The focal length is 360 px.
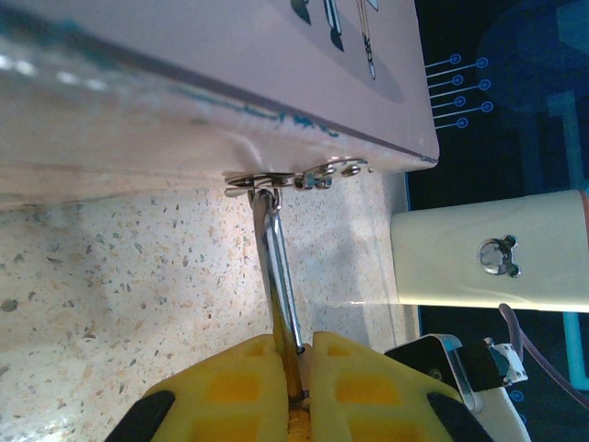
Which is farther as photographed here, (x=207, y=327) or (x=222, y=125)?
(x=207, y=327)

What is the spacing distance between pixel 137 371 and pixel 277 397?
3.30 inches

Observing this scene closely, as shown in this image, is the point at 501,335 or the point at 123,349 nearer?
the point at 123,349

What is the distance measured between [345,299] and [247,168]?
24.1 centimetres

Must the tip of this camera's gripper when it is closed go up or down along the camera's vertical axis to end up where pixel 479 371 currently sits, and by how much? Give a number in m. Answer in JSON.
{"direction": "down", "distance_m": 0.043}

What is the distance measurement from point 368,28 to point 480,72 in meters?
0.58

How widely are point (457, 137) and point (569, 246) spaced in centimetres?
29.0

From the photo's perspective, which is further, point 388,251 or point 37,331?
point 388,251

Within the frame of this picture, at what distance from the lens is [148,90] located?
0.132 ft

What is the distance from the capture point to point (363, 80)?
0.308ft

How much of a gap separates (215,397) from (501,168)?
62.1cm

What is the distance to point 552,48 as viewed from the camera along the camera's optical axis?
536 millimetres

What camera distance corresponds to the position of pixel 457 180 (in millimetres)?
600

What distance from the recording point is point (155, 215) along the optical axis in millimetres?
137

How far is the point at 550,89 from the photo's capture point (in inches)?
21.14

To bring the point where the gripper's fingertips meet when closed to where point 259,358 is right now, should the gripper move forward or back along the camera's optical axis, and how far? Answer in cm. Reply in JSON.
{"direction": "back", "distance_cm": 1.8}

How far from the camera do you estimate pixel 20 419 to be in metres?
0.09

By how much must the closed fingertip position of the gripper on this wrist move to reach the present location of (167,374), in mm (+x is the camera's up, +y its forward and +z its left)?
(-24, 42, 49)

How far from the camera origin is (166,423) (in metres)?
0.06

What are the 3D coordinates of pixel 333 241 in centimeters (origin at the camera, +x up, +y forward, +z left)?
(-1.7, 28.8, -3.1)

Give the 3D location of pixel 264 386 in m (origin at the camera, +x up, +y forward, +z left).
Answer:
(-0.030, 0.065, 0.005)

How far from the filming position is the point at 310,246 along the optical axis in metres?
0.25

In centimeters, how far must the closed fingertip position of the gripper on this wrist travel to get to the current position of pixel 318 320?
16.3

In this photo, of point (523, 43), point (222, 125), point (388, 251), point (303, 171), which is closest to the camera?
point (222, 125)

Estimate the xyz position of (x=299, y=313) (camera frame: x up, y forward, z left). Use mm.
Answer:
(-59, 228, -3)

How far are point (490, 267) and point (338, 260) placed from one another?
0.695ft

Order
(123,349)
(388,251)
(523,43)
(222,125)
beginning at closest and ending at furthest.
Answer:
(222,125) < (123,349) < (388,251) < (523,43)
